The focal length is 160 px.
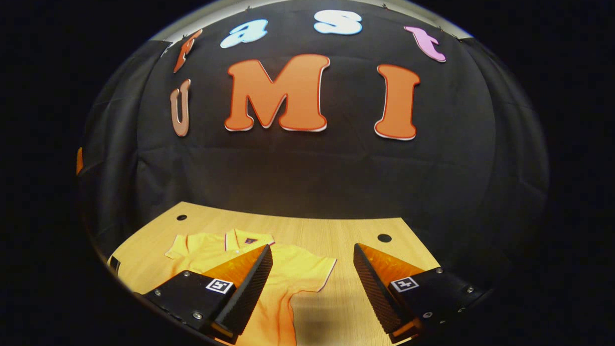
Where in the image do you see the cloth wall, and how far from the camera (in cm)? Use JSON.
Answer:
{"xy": [309, 173], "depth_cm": 53.9}

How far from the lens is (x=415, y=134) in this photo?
0.447m

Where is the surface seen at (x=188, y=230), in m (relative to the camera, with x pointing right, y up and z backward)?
(-0.439, -0.234, -0.429)

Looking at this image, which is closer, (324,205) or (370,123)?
(370,123)

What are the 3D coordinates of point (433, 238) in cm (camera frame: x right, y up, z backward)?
(65.5, -38.0, -56.8)

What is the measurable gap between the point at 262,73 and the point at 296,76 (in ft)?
0.383

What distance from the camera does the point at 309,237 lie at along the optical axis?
485 mm

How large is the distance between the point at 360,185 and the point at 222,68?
28.81 inches

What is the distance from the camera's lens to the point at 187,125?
506 mm

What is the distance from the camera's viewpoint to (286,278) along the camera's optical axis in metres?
0.300

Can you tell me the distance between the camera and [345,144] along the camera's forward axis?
490 millimetres

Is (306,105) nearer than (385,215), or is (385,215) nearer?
(306,105)

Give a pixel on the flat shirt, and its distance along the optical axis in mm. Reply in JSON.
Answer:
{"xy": [288, 267], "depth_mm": 337}

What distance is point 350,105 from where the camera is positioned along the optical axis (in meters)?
0.440

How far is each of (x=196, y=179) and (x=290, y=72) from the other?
24.55 inches

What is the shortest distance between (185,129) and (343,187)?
0.710 m

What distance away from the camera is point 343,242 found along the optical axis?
454 millimetres

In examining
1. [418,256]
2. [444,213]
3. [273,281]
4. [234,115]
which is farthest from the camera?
[444,213]

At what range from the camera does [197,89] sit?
454mm
